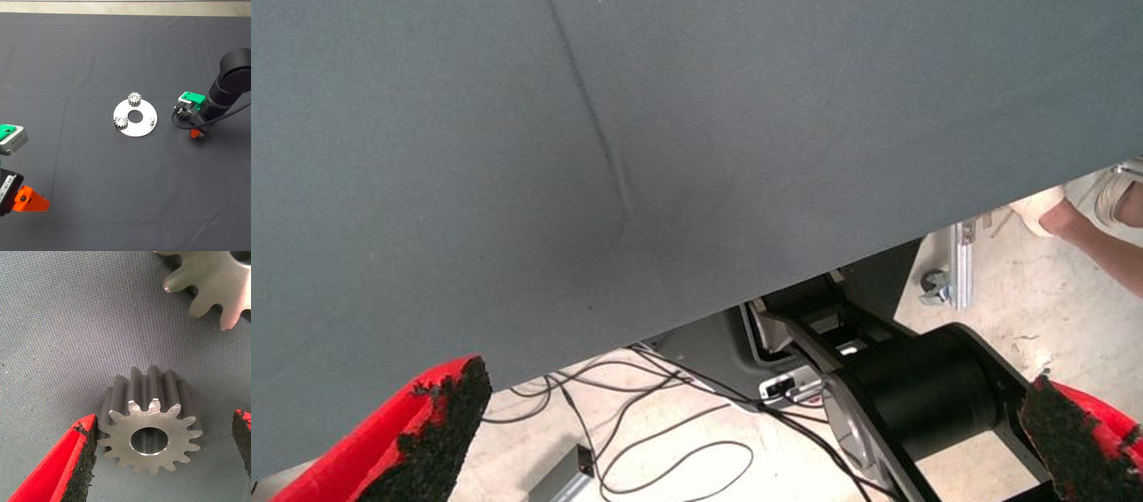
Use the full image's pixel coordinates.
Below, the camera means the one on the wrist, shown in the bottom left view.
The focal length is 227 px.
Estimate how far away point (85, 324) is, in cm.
9.4
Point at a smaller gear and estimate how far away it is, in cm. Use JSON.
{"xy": [151, 432], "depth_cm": 9.4}
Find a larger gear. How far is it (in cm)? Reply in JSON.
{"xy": [237, 273], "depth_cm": 5.8}
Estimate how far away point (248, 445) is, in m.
0.080
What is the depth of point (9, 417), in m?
0.115
